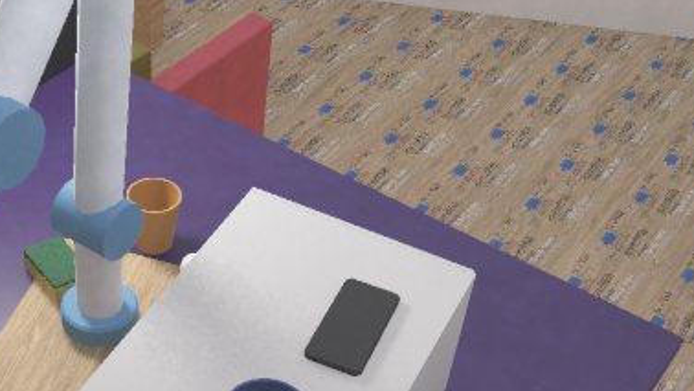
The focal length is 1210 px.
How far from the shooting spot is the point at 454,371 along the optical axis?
1.64m

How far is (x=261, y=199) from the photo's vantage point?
1.55 meters

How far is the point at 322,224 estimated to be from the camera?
1522mm

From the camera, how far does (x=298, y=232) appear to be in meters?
1.50

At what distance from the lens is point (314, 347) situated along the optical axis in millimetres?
1342

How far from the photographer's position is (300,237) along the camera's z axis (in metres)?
1.50

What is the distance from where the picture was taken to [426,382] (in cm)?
143.1
